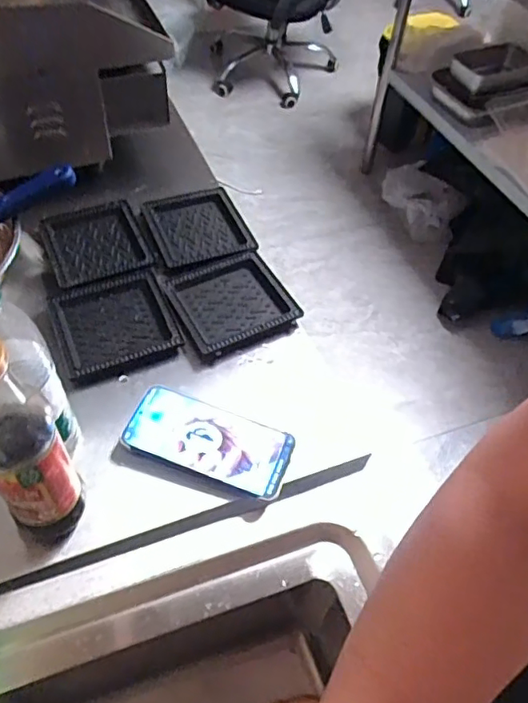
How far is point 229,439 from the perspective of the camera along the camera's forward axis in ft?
1.918

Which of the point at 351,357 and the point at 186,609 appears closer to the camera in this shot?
the point at 186,609

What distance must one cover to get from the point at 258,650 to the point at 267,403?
117.6cm

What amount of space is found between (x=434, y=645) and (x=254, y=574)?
0.827 ft

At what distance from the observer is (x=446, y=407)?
1877 mm

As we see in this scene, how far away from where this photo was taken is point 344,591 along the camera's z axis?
0.527 metres

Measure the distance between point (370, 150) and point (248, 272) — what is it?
220.3 cm

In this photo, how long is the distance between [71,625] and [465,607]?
36.0cm

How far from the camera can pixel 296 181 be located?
2629 mm

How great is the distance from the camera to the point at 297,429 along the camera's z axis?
181.2 centimetres

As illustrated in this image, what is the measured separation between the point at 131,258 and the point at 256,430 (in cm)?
31.7

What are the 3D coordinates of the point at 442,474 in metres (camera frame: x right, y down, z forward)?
(0.545, 0.379, 1.768)

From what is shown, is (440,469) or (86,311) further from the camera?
(440,469)

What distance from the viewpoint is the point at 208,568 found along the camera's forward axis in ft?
1.768

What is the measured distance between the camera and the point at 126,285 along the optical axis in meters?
0.733

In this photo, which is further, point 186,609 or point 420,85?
point 420,85

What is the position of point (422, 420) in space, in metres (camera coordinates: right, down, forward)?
(0.507, 0.222, 1.853)

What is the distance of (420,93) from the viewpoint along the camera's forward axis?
2124mm

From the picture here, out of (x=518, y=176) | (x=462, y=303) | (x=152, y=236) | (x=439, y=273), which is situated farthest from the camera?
(x=439, y=273)

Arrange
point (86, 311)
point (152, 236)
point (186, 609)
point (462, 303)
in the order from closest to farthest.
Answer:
1. point (186, 609)
2. point (86, 311)
3. point (152, 236)
4. point (462, 303)

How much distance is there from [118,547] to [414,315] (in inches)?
71.19

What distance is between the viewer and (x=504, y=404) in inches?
74.04

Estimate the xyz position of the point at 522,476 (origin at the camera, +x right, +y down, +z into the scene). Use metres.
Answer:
(0.129, 0.063, 0.291)
